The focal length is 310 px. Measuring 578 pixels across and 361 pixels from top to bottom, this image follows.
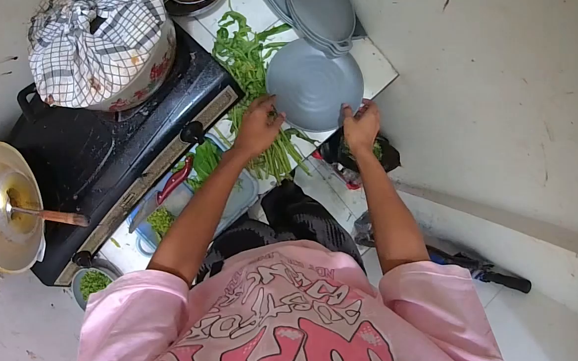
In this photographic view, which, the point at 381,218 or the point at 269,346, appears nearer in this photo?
the point at 269,346

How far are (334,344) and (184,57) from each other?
56.0cm

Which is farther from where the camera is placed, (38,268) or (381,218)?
(38,268)

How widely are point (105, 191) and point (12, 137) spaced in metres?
0.324

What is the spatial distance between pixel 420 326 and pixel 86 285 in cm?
80.3

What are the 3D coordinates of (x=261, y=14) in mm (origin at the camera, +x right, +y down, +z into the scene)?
(-62, -417, 680)

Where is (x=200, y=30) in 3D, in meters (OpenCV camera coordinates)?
(-0.212, -0.375, 0.668)

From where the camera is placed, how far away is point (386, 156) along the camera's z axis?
1146 millimetres

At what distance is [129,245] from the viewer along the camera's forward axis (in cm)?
70.7

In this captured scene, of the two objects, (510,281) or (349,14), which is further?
(510,281)

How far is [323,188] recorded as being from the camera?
5.194 feet

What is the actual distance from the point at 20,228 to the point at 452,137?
3.654ft

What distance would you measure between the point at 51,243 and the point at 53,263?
0.063 meters

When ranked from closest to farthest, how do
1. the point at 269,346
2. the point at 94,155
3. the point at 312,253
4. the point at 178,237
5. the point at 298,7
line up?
the point at 269,346
the point at 178,237
the point at 312,253
the point at 94,155
the point at 298,7

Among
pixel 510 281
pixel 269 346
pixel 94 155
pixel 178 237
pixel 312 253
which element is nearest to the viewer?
pixel 269 346

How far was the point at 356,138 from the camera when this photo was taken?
0.605m

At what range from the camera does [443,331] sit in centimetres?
26.2

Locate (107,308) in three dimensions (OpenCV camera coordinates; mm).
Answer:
(-230, 164, 314)

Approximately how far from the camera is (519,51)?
356 mm

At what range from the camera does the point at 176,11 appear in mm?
606

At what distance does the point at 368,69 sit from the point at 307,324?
0.669 m

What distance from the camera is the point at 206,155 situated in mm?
677

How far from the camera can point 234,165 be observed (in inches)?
20.17
